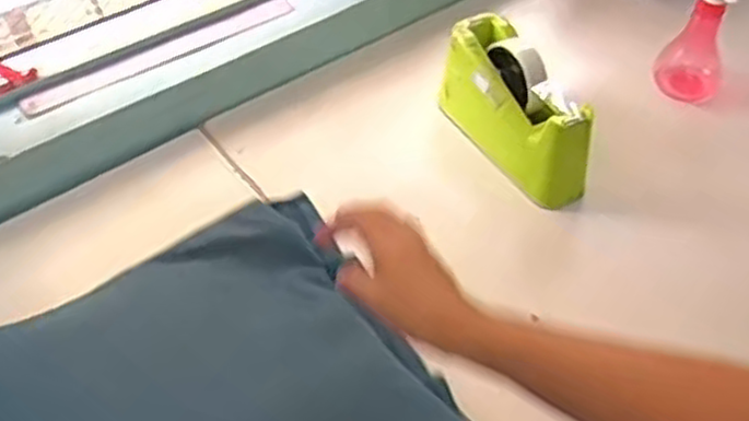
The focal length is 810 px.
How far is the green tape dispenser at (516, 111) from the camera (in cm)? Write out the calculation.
Endpoints: (449, 40), (586, 185)
Actual size ≈ 20.4 cm
Size in the image = √((586 − 449)² + (185 − 40)²) = 199 px
Depth = focal length × actual size ÷ size in the image = 810 × 20.4 ÷ 199 = 83.0 cm
